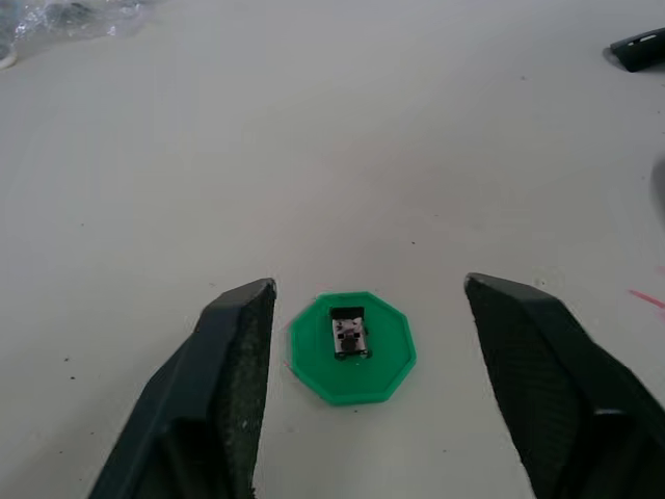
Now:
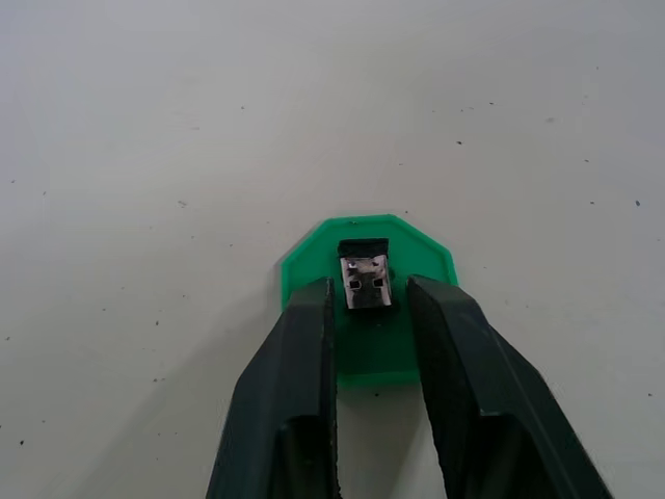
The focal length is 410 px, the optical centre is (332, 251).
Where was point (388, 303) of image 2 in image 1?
[363, 348]
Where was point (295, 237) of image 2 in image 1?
[300, 307]
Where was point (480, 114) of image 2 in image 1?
[431, 223]
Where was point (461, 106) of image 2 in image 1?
[418, 217]
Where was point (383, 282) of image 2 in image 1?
[360, 334]
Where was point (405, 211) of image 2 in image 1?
[377, 290]
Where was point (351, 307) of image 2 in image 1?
[338, 351]
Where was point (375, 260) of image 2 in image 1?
[354, 321]
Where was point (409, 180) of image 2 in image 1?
[380, 268]
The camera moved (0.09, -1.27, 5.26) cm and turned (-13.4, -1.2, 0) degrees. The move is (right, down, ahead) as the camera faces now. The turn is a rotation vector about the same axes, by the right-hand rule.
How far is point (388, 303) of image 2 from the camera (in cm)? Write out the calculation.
Same point in image 1: (363, 348)
Lens distortion: small
With the camera's turn undone = (363, 348) rotated by (13.4, 1.2, 0) degrees = (371, 250)
Disparity in y = 250 - 303 = -53 px
Pixels from centre = 250 - 251 = -1 px
Depth = (focal length * move down - pixels from centre * move ahead) / disparity = (410 * (-1.27) - (-1) * 5.26) / (-53) = (-520.7 - (-5.26)) / (-53) = -515.44 / (-53) = 9.7 cm
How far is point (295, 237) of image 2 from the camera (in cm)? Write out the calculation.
Same point in image 1: (300, 307)
Lens distortion: small
With the camera's turn undone = (300, 307) rotated by (13.4, 1.2, 0) degrees = (309, 211)
Disparity in y = 211 - 237 = -26 px
Pixels from centre = 211 - 251 = -40 px
Depth = (focal length * move down - pixels from centre * move ahead) / disparity = (410 * (-1.27) - (-40) * 5.26) / (-26) = (-520.7 - (-210.4)) / (-26) = -310.3 / (-26) = 11.9 cm
